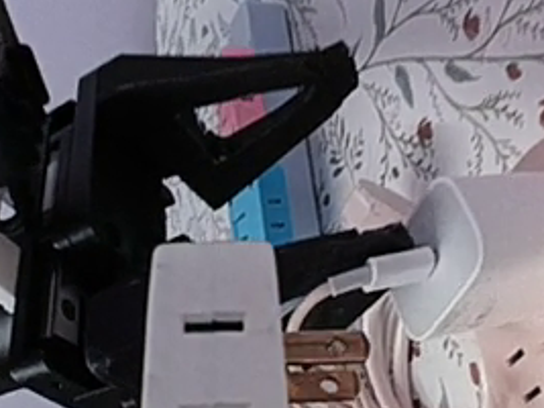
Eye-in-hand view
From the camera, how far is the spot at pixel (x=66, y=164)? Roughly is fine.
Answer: 0.20 m from the camera.
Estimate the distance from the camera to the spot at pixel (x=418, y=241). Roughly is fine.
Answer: Estimated at 0.17 m.
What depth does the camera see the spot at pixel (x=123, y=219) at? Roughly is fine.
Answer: Estimated at 0.20 m.
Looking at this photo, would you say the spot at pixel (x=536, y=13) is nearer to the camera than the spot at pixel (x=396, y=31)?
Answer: yes
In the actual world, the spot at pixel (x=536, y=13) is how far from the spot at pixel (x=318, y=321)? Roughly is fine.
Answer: Somewhere around 0.13 m.
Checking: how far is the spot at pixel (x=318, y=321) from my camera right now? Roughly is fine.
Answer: The camera is 0.18 m from the spot at pixel (x=318, y=321).
